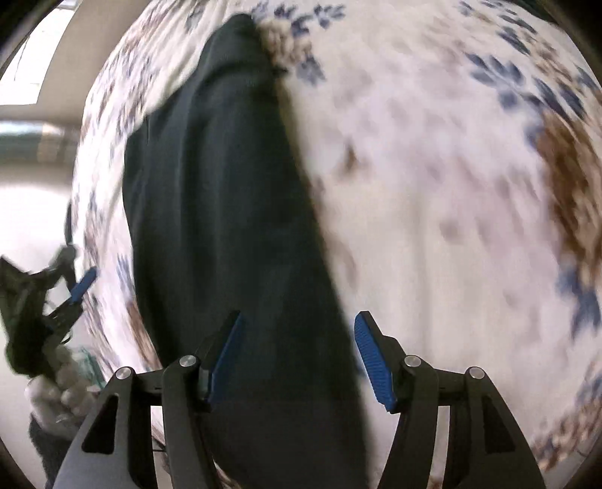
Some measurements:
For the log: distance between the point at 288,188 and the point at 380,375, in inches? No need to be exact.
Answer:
Straight line: 5 in.
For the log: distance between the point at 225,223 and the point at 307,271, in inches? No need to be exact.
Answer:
Straight line: 3 in.
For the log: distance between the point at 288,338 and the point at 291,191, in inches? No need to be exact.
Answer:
Straight line: 4 in.
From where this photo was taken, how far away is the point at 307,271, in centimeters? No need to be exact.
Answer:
Close to 16 cm.
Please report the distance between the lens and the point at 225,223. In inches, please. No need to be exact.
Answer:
Close to 7 in.
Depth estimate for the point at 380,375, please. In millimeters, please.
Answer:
About 72 mm from the camera.
